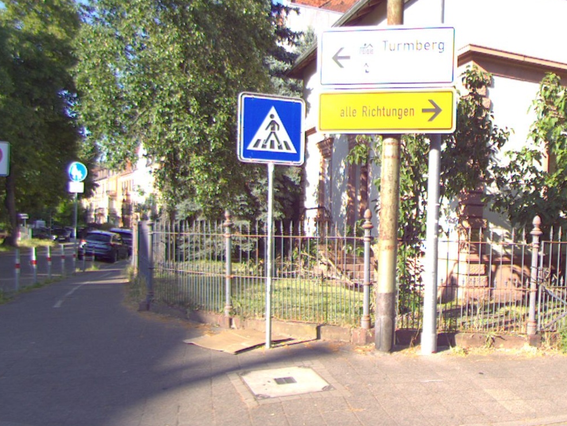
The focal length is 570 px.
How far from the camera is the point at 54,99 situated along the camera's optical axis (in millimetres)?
36134

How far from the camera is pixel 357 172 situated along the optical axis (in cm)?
1735

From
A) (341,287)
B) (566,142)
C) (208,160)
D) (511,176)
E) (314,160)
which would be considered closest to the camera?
(566,142)

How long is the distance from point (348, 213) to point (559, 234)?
9175mm

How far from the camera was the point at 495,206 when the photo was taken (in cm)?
1035

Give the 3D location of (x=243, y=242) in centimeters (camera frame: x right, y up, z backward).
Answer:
(-138, -102, -2089)

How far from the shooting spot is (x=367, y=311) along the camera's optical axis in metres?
8.70

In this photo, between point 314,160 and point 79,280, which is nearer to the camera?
point 79,280

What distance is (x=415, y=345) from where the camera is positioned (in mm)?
6832

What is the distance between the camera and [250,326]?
788cm

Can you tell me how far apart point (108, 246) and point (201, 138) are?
1794 cm

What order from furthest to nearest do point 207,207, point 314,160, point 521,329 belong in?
point 314,160 > point 207,207 > point 521,329

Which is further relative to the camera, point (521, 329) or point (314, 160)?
point (314, 160)

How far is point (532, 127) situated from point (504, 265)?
2.82 metres

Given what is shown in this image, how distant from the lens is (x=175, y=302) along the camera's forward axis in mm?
9471

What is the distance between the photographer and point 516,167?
11225 millimetres

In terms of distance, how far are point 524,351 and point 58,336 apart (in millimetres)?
6146

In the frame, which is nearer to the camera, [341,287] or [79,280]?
[341,287]

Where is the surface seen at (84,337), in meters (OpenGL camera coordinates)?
(-2.58, -1.59, -7.98)

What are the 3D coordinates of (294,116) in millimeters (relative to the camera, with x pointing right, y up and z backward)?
(164, 1158, -7312)

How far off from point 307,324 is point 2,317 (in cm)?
521

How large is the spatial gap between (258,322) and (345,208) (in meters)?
9.85

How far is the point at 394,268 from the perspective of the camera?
8678 millimetres
